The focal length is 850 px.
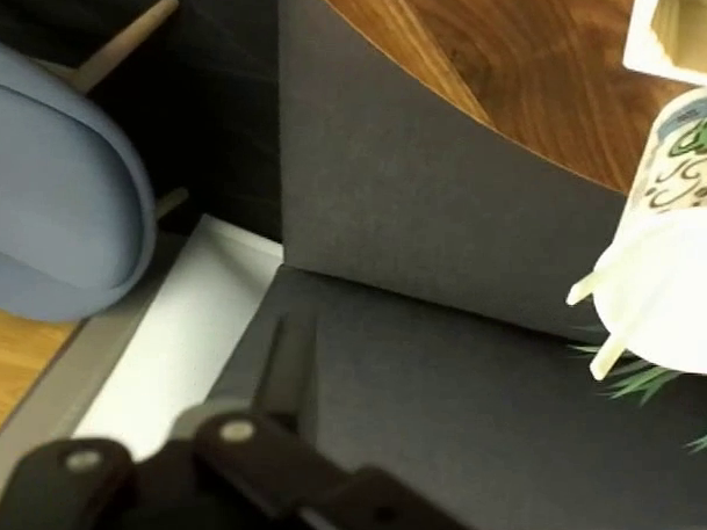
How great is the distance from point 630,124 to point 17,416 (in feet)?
5.415

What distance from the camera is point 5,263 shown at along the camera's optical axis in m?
1.879

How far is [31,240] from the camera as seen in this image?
179.5cm

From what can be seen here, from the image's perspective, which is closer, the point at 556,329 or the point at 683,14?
the point at 683,14

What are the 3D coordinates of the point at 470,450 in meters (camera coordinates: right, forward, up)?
(0.184, 1.325, -0.291)

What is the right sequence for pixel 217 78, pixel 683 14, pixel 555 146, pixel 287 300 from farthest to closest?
pixel 217 78
pixel 287 300
pixel 555 146
pixel 683 14

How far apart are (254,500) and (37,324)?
1.983 metres

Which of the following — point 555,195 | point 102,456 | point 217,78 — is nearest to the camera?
point 102,456

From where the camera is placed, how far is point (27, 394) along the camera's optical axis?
5.992ft

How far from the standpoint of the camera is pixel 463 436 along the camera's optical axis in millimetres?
1340

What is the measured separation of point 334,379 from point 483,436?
0.865 ft

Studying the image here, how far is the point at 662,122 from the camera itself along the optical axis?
15.46 inches

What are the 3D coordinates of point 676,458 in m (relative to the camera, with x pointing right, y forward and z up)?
(0.494, 1.286, -0.297)

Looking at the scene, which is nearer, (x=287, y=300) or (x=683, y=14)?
(x=683, y=14)

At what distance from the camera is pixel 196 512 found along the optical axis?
113mm

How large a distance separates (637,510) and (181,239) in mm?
1271

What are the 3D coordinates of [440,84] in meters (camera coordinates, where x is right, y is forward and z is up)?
(0.045, 0.438, 0.094)

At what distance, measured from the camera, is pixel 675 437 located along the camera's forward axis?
130.6 cm

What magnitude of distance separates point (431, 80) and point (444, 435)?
984 millimetres

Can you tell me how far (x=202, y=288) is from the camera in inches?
78.57

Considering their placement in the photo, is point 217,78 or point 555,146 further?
point 217,78

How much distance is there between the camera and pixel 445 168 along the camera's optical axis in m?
1.284

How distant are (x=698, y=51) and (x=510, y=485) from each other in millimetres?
1047
